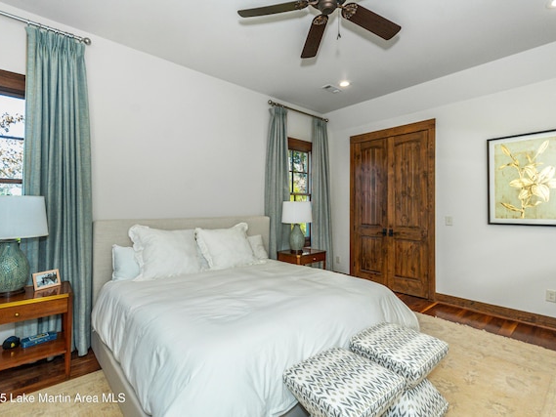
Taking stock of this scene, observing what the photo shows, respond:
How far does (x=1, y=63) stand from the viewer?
2296mm

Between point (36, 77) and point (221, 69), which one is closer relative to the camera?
point (36, 77)

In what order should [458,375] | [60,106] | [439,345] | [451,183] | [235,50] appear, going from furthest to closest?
[451,183] > [235,50] > [60,106] > [458,375] > [439,345]

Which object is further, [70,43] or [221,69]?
[221,69]

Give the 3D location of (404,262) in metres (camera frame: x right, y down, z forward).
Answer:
(1.84, 0.78, 4.09)

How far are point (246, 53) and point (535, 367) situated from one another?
148 inches

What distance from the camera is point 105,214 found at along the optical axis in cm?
276

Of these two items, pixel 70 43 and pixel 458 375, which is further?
pixel 70 43

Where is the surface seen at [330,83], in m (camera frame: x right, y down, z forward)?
(0.69, -1.63, 3.68)

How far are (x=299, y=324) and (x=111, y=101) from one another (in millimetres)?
2727

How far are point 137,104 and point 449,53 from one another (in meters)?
3.29

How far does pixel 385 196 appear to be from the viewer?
4285mm

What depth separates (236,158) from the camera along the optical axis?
378 centimetres

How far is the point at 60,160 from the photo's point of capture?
2.39 m

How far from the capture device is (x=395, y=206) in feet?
13.7

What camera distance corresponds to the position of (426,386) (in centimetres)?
162

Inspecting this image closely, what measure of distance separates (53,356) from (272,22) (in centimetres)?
335

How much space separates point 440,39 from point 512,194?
189 cm

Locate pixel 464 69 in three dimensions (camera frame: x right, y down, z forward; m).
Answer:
(2.18, -1.62, 3.26)

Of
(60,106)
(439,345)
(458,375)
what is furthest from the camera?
(60,106)

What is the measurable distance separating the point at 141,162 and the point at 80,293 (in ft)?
4.40

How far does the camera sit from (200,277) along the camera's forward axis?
2402 millimetres

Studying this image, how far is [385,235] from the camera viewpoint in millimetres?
4304
